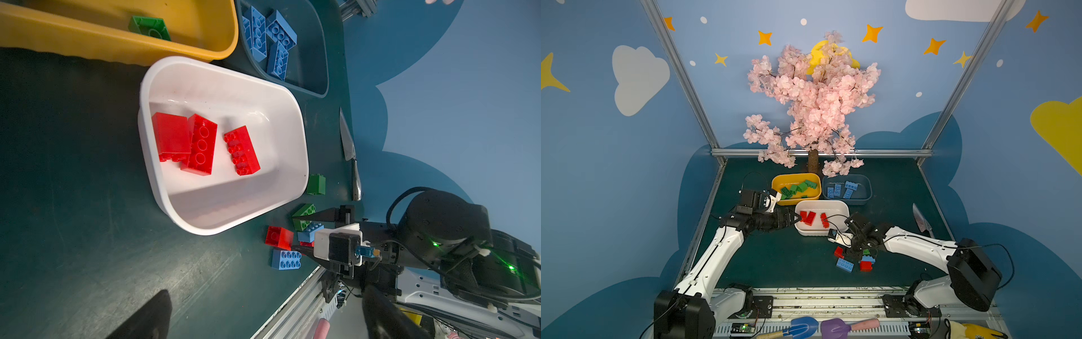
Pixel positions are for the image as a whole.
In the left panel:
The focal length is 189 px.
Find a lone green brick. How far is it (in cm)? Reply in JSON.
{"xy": [316, 184], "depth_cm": 43.1}
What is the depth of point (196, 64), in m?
0.184
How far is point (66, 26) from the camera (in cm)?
12.4
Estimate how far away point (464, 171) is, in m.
0.569
